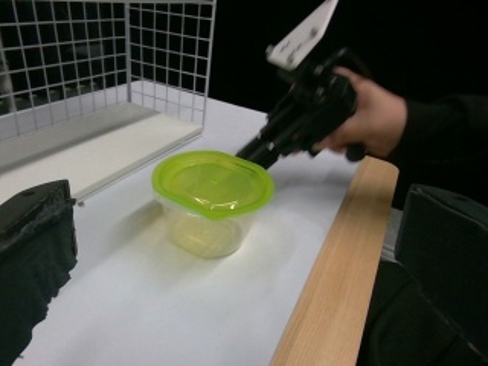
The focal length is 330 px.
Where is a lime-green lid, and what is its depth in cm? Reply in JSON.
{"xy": [221, 186], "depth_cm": 30.1}
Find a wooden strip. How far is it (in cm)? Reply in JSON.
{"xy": [322, 336], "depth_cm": 26.1}
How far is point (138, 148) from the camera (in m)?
0.429
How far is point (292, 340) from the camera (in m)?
0.253
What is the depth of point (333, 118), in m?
0.321
